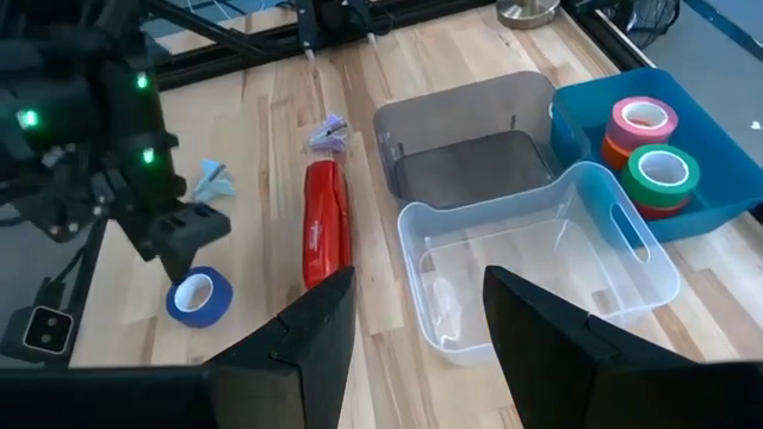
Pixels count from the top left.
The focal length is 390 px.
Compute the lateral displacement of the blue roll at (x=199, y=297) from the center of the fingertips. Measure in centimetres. left by 21.8cm
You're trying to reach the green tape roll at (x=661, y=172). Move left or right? right
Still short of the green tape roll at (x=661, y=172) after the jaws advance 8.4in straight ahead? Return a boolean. true
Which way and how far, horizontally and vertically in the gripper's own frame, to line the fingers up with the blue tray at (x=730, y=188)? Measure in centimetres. right by 31.5cm and down by 5.0cm
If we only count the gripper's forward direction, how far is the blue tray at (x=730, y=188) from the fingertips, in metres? 0.254m
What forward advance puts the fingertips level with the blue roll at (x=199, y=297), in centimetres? 26.4cm
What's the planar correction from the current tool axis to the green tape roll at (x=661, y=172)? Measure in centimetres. right by 25.8cm and down by 3.8cm
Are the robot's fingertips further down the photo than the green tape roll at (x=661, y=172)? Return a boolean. true
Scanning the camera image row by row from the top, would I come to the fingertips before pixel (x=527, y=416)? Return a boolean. true
